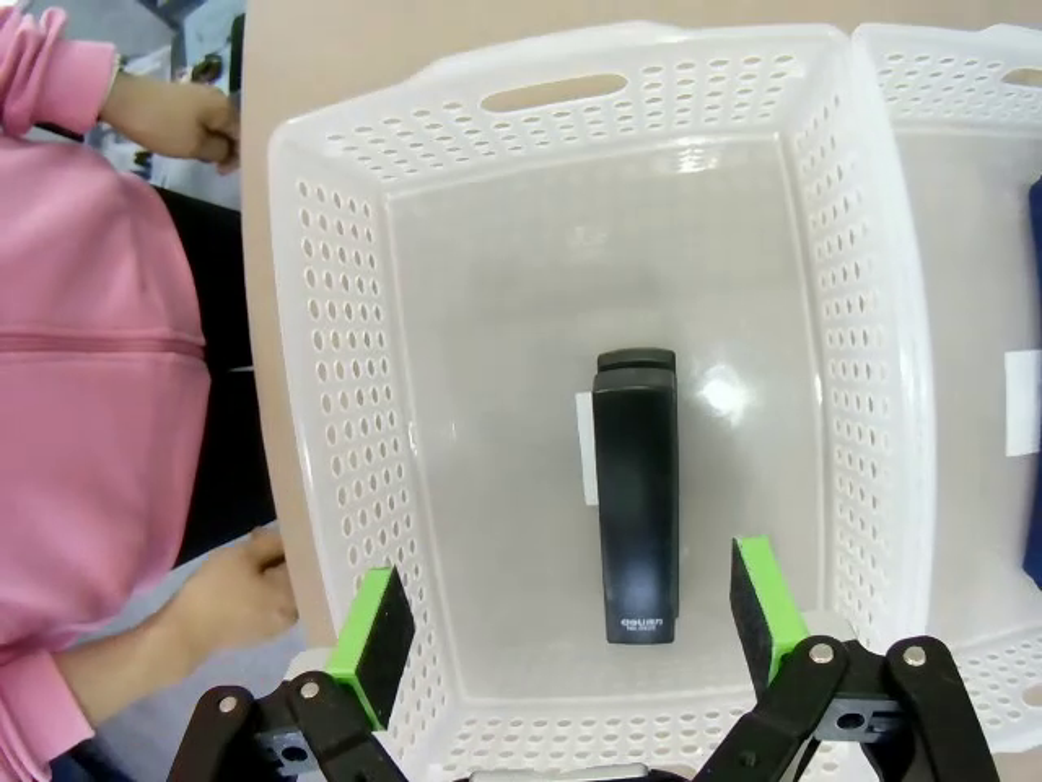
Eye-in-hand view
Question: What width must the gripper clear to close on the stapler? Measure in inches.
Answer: About 1.1 in

